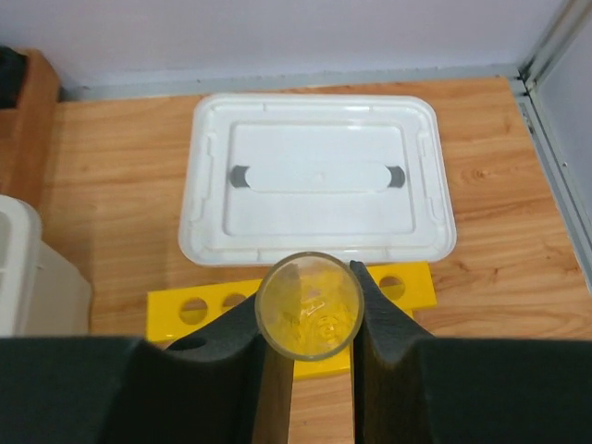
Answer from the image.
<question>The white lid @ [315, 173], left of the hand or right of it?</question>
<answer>left</answer>
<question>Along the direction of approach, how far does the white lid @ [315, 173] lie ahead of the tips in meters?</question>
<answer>0.261</answer>
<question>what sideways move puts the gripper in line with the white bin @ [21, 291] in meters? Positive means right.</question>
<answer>-0.199</answer>
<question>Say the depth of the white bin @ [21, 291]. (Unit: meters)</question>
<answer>0.253</answer>
